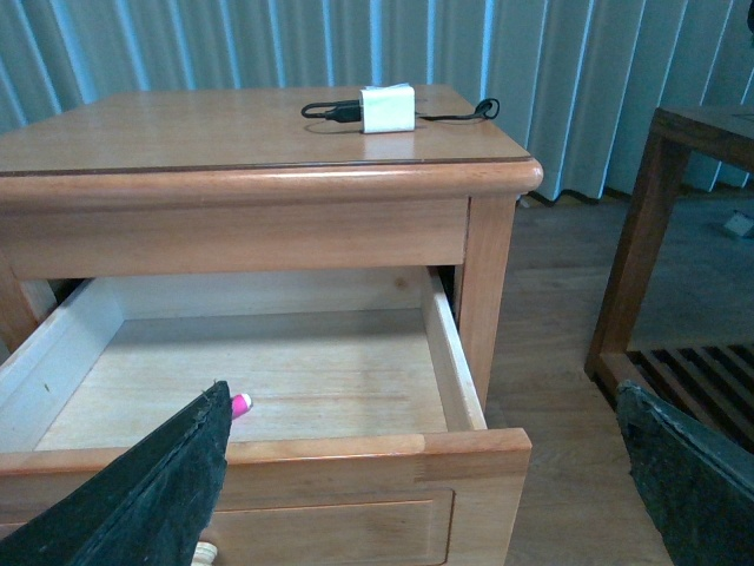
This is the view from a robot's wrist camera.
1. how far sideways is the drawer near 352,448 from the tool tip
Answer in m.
For the drawer near 352,448: 0.021 meters to the left.
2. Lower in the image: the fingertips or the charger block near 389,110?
The fingertips are lower in the image.
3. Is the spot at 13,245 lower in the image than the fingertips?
No.
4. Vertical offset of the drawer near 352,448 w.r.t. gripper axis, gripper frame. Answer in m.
Should be 0.122 meters down.
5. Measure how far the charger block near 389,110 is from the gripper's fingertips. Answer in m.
Distance is 0.372 meters.
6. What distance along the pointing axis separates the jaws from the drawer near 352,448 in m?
About 0.092 meters along the axis.
